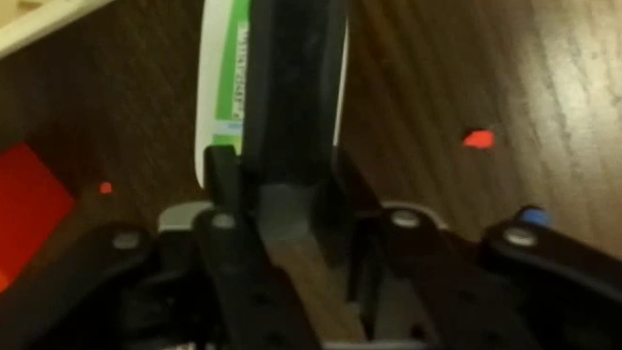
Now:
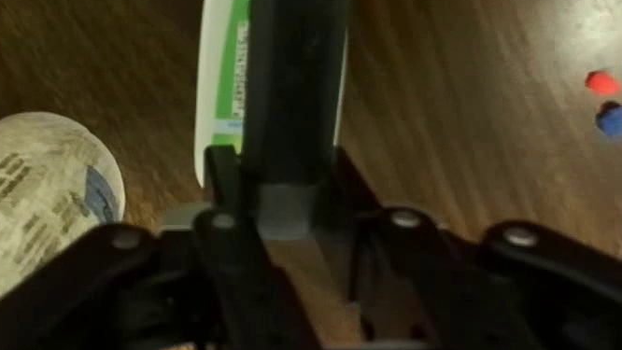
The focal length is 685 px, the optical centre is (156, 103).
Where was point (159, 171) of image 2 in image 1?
hidden
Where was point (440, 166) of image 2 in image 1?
hidden
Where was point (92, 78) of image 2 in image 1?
hidden
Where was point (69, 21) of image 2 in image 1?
hidden
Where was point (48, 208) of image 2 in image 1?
out of view
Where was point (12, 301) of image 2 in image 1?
on the gripper
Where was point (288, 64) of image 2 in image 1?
moved
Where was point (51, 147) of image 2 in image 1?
hidden
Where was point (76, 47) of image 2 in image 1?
hidden
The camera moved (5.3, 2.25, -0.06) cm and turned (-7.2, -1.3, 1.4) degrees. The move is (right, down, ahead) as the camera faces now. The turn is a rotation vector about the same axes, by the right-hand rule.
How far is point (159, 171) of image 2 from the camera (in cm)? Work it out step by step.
Match in image 1: hidden, so can't triangulate
Estimated depth ≈ 24.5 cm
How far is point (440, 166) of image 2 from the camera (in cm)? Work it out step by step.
Match in image 1: hidden, so can't triangulate
Estimated depth ≈ 22.2 cm
